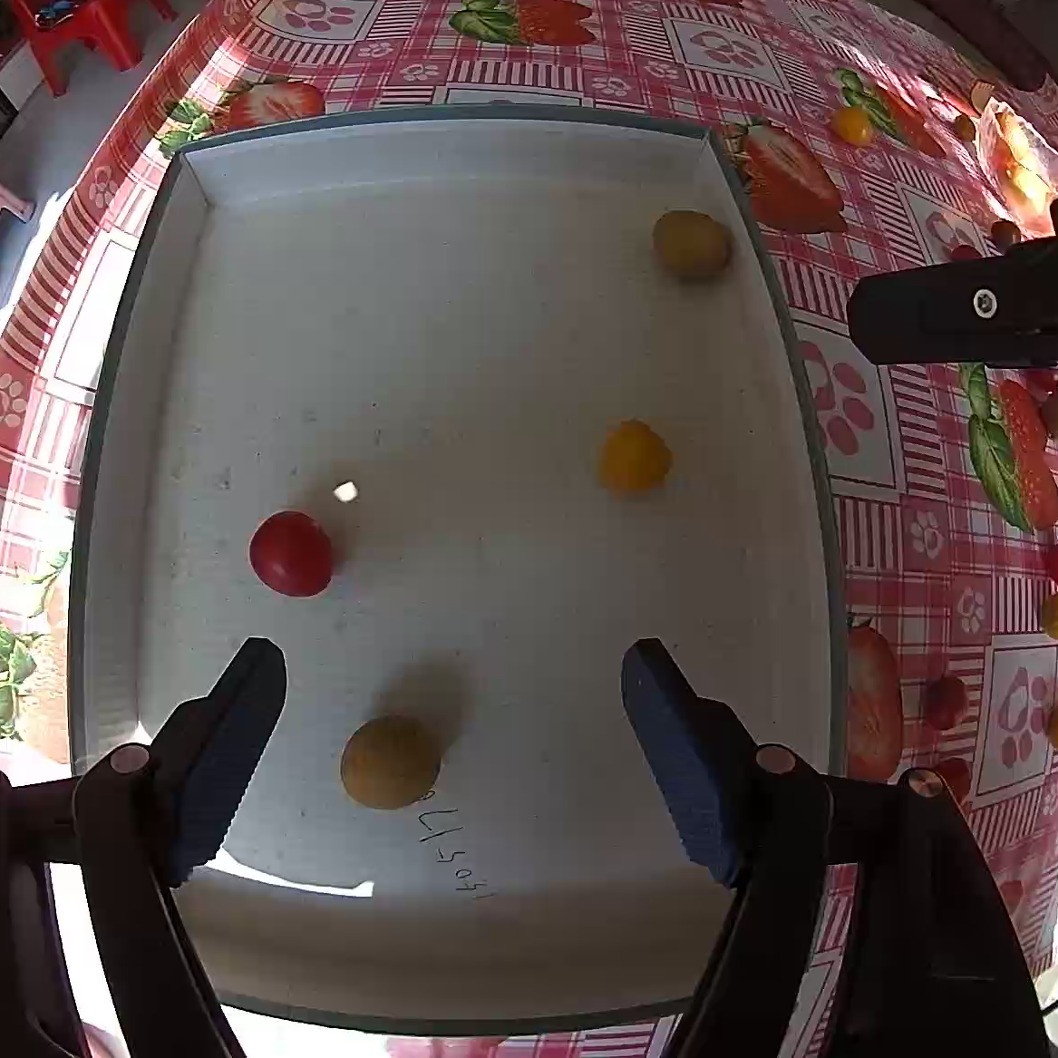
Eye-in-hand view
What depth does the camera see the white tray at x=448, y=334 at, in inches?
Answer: 7 inches
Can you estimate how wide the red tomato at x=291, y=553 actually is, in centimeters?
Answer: 2 centimeters
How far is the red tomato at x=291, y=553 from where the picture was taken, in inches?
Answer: 6 inches
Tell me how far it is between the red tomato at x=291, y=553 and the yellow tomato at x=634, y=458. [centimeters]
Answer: 10 centimeters
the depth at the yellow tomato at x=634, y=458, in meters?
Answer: 0.15 meters
